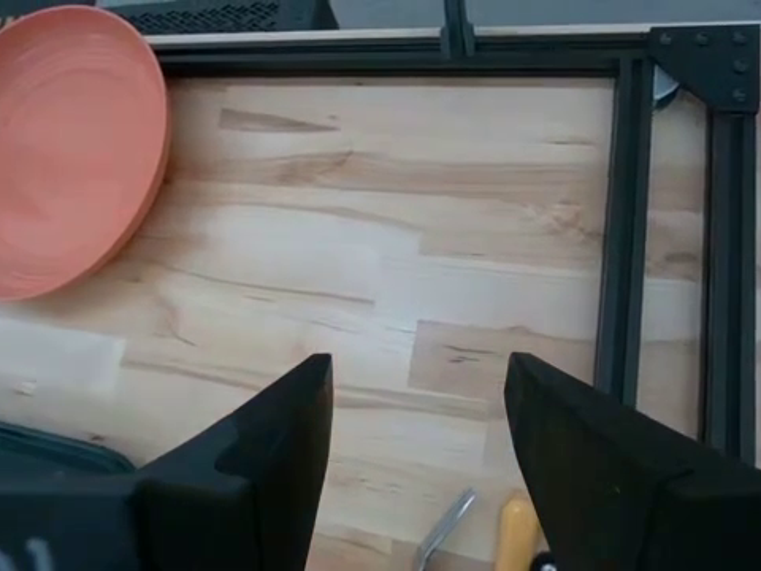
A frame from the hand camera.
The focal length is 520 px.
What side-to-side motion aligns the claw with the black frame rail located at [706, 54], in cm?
19.5 cm right.
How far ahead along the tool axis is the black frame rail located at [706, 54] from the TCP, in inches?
9.9 in.
